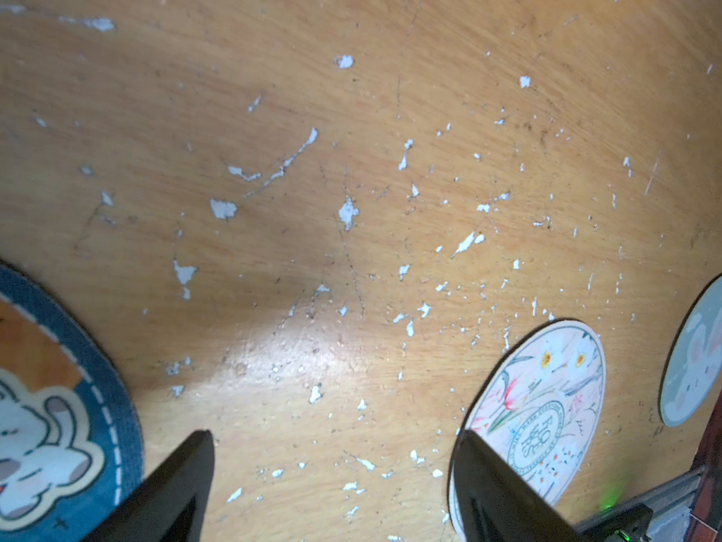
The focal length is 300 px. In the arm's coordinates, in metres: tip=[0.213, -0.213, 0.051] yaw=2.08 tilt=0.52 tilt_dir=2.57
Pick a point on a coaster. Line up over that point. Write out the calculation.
Coaster: pixel (14, 439)
Where the gripper would land: (277, 374)
Error right in the image ≈ -0.085 m
Error up in the image ≈ 0.001 m
Image right, in the arm's axes = (cos(yaw), sin(yaw)) = (cos(2.08), sin(2.08)) = (-0.487, 0.873)
Image up, in the arm's axes = (-sin(yaw), cos(yaw)) = (-0.873, -0.487)
Move = error right × image right + error up × image up = -0.085 × (-0.487, 0.873) + 0.001 × (-0.873, -0.487) = (0.041, -0.075) m
New position = tip + move = (0.213, -0.213) + (0.041, -0.075) = (0.254, -0.288) m
Distance to move = √(0.041² + (-0.075)²) = 0.085 m
Already lined up (within 0.02 m)? 0.085 ≥ 0.02, so no
